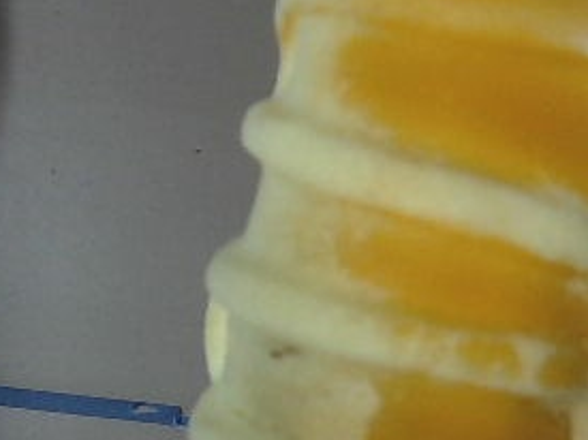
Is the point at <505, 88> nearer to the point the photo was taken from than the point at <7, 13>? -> Yes.
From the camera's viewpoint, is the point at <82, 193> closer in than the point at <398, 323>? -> No.
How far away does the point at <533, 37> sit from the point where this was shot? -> Maybe 107 millimeters.
